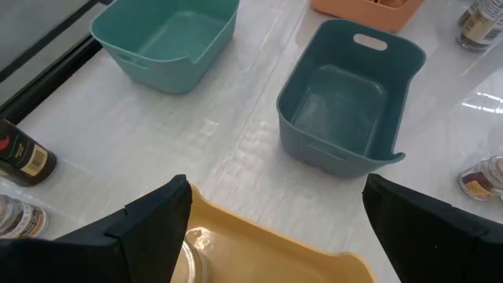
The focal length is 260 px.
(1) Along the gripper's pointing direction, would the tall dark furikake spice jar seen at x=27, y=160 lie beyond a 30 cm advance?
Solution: No.
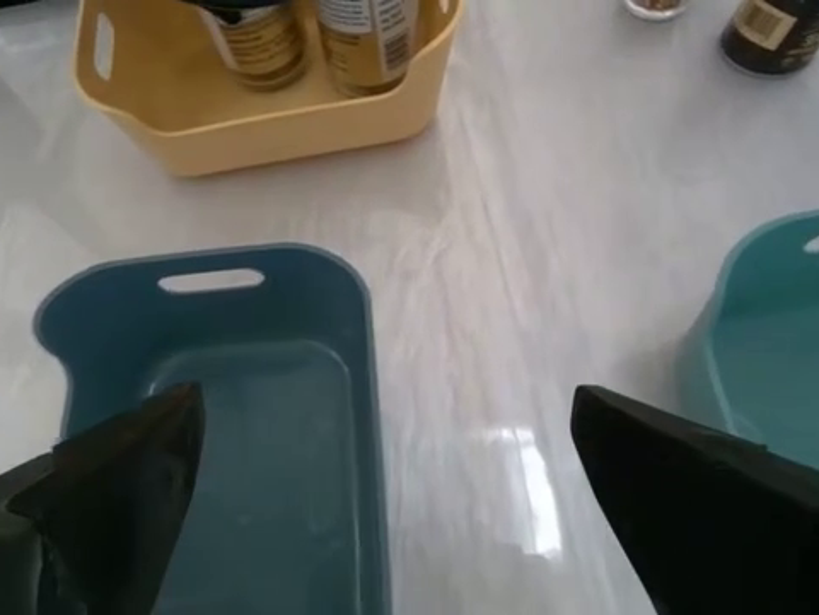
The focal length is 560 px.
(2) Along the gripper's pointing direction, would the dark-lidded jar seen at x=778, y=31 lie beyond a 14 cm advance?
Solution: Yes.
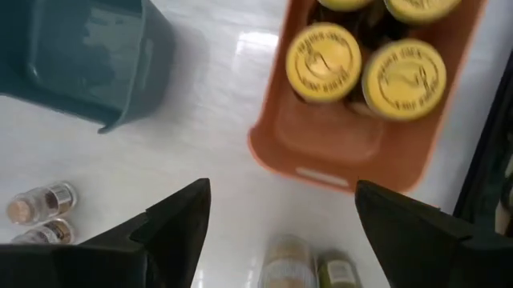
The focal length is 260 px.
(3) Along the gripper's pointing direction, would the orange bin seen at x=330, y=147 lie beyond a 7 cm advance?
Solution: Yes.
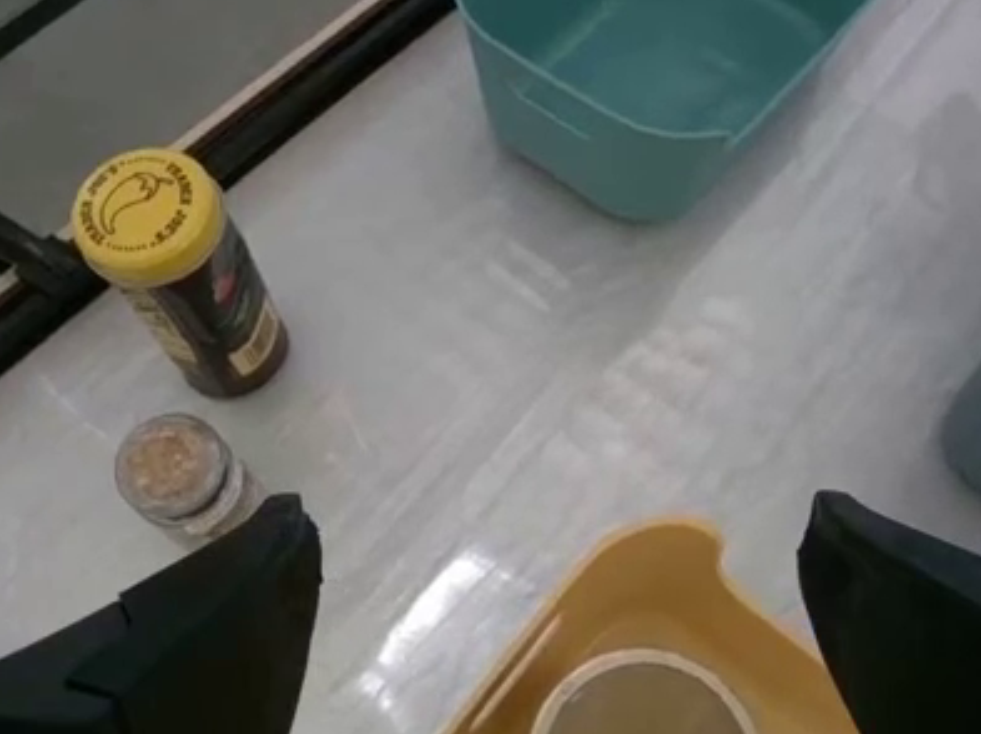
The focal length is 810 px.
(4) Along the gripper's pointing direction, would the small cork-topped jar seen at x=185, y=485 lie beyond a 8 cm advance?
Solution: Yes.
